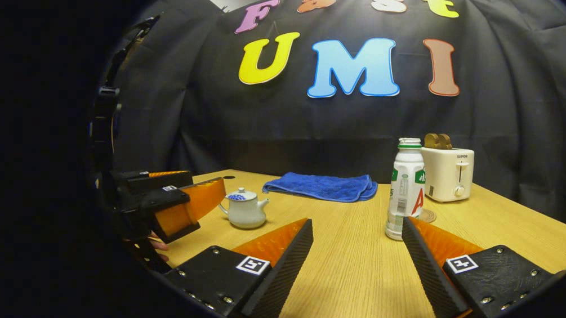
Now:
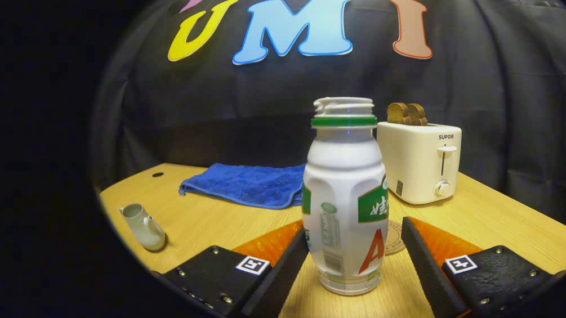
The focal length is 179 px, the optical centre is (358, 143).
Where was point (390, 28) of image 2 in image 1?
[426, 71]
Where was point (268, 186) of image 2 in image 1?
[341, 187]
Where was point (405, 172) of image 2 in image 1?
[435, 180]
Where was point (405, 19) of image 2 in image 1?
[437, 62]
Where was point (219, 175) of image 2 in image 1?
[299, 180]
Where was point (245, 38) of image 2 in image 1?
[316, 75]
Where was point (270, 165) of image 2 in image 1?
[335, 176]
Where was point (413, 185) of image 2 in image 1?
[439, 188]
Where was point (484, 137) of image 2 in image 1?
[500, 157]
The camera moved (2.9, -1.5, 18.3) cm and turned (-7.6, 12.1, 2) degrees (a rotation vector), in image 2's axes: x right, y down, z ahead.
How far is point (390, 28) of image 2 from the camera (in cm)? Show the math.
Same point in image 1: (426, 71)
Lens distortion: too large to triangulate
Estimated depth ≈ 44.1 cm
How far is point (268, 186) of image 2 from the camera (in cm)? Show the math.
Same point in image 1: (341, 187)
Lens distortion: too large to triangulate
Estimated depth ≈ 33.3 cm
